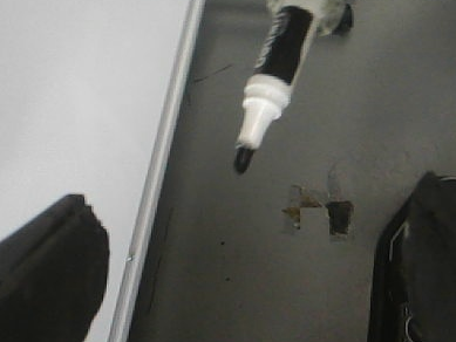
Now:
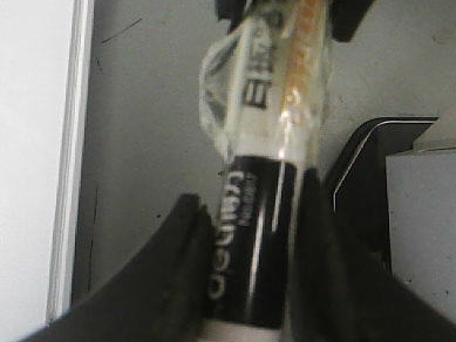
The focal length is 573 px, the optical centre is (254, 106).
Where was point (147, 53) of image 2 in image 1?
[232, 94]
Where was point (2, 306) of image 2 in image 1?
hidden
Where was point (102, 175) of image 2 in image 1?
[178, 198]
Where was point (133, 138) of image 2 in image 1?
[209, 169]
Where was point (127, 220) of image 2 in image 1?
[194, 243]
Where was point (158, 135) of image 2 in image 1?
[233, 168]
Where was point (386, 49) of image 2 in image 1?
out of view
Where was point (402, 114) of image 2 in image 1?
out of view
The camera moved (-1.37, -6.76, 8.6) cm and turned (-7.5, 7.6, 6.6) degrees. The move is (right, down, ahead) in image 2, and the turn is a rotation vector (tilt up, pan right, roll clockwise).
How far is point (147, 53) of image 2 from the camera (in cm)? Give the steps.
Match in image 1: (232, 94)
Lens distortion: small
Corrected for the turn = (232, 94) rotated by (7.5, -7.6, -6.6) degrees = (149, 25)
Parallax in y = 25 - 53 = -28 px
Pixels from centre = 25 - 106 = -81 px
Depth = (focal length · move down - pixels from centre · move ahead) / parallax = (573 · (-6.76) - (-81) · 8.6) / (-28) = (-3873.48 - (-696.6)) / (-28) = -3176.88 / (-28) = 113.5 cm
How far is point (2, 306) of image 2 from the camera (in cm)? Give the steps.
Match in image 1: hidden, so can't triangulate
Depth ≈ 33.8 cm
